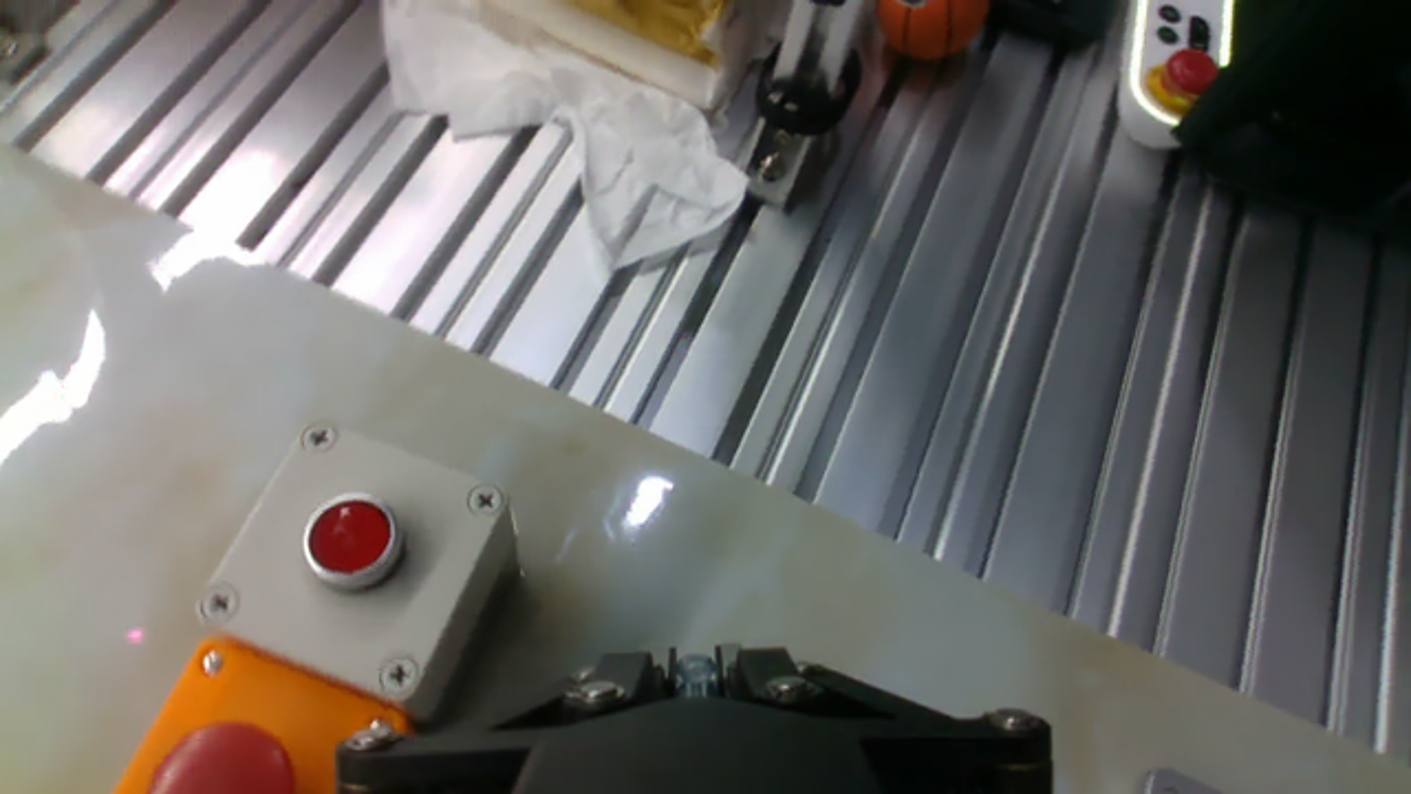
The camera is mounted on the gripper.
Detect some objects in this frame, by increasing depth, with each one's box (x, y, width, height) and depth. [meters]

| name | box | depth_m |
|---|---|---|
| gray button box | [198, 426, 320, 293] | 0.306 |
| orange emergency stop box | [115, 637, 295, 157] | 0.308 |
| white cloth | [381, 0, 366, 267] | 0.491 |
| metal clamp | [743, 121, 75, 86] | 0.498 |
| black fabric | [1175, 0, 236, 240] | 0.508 |
| white emergency stop remote | [1118, 0, 117, 148] | 0.540 |

